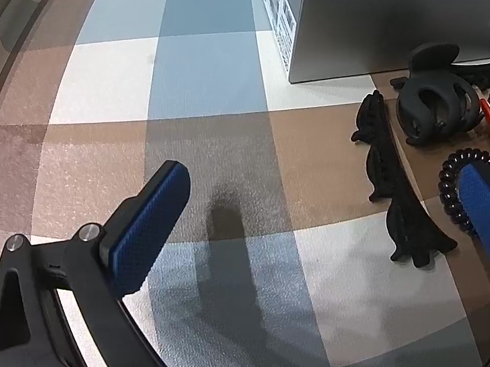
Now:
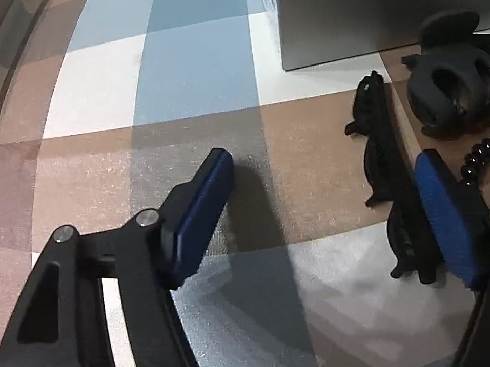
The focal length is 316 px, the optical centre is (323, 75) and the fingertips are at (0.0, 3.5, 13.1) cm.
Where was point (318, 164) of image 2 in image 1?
[321, 164]
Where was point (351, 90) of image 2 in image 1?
[351, 104]
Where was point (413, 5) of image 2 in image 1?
[405, 36]
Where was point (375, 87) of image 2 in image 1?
[377, 104]
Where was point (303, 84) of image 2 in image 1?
[306, 95]
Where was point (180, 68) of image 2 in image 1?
[192, 72]
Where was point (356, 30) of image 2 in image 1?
[353, 54]
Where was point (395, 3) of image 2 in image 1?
[390, 34]
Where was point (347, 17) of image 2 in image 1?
[348, 42]
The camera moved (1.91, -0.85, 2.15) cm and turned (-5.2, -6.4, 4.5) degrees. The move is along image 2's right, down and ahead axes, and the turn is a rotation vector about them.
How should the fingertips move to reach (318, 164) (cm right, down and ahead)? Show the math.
In image 1: (321, 164)
Lens distortion: small
With the camera's turn undone = (321, 164) rotated by (5.2, 6.4, -4.5) degrees = (362, 133)
Parallax in x = 362 - 318 = 44 px
Pixels from centre = 362 - 323 = 39 px
Depth = (focal length * move right - pixels from centre * move ahead) / parallax = (316 * 1.91 - 39 * 2.15) / 44 = (603.56 - 83.85) / 44 = 519.71 / 44 = 11.8 cm
Right of the camera = (x - centre x) * depth / focal length = (318 - 323) * 11.8 / 316 = -0.2 cm
Down from the camera = (y - centre y) * depth / focal length = (164 - 75) * 11.8 / 316 = 3.3 cm
Offset = (right, down, depth) - fingertips = (-0.2, 3.3, 11.8) - (0.0, 3.5, 13.1) = (-0.2, -0.2, -1.3) cm
Would closing now pinch that exact spot? yes
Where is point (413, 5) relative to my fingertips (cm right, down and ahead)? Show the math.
In image 1: (405, 36)
Lens distortion: too large to triangulate
Depth ~ 14.2 cm
Right of the camera ~ 4.2 cm
Down from the camera ~ -3.3 cm
Offset = (right, down, depth) - fingertips = (4.2, -3.3, 14.2) - (0.0, 3.5, 13.1) = (4.2, -6.8, 1.1) cm
Would closing now pinch that exact spot? no
